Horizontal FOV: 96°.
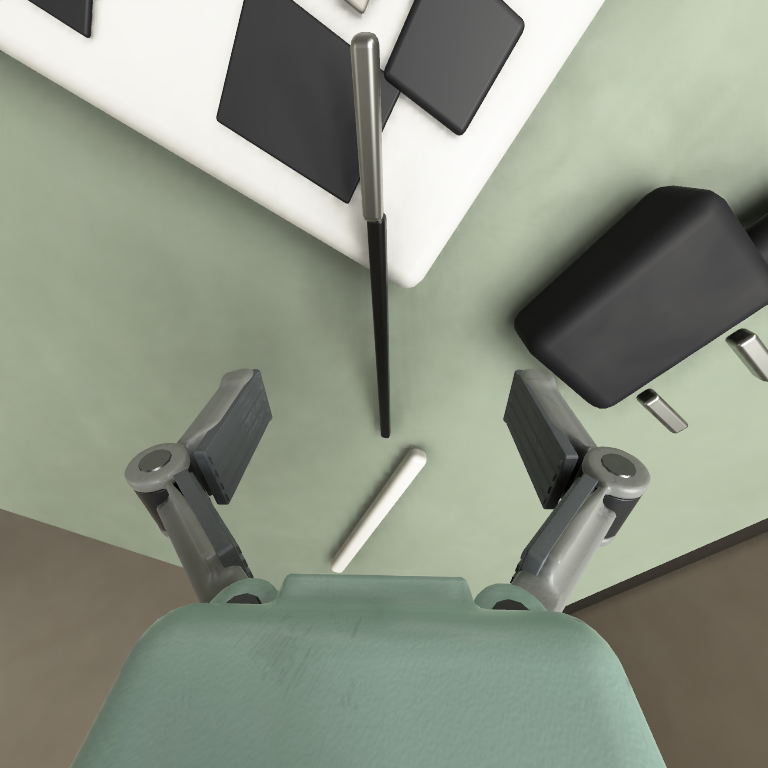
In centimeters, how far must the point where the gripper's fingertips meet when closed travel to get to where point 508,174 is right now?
10.2

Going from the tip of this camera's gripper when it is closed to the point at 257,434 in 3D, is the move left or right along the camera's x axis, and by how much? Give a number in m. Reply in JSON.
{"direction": "left", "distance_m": 0.049}

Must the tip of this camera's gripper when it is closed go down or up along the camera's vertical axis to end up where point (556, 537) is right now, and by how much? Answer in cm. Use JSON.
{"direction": "down", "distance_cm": 2.9}

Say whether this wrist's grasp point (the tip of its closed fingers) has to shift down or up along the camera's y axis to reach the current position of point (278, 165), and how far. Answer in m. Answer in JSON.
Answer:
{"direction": "up", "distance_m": 0.074}

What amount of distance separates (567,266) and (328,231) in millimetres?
111

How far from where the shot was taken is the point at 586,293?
5.30 inches

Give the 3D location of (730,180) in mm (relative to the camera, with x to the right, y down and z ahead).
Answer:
(140, -82, 138)

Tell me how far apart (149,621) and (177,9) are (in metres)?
1.996

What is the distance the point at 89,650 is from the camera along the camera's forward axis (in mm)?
1301

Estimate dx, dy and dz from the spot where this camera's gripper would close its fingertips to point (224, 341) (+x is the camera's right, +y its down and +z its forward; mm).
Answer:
(-88, -27, 50)

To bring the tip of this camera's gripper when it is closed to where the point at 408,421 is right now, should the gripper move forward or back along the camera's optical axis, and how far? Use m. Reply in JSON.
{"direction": "forward", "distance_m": 0.078}

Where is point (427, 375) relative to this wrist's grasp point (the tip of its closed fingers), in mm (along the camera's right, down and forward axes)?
(24, -9, 58)

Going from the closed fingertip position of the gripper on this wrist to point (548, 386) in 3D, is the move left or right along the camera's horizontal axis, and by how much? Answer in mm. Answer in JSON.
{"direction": "right", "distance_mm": 56}

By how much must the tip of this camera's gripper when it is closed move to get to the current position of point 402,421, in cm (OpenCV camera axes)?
(1.1, 2.0, 7.8)

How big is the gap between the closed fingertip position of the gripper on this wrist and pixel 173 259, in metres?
0.122

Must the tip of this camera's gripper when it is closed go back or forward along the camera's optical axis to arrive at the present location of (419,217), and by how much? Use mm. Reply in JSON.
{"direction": "back", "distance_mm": 19}

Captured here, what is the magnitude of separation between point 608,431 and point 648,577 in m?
2.145

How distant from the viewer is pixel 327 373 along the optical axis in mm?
196

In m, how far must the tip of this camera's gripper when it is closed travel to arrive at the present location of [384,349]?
0.024

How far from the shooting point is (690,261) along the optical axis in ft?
0.401
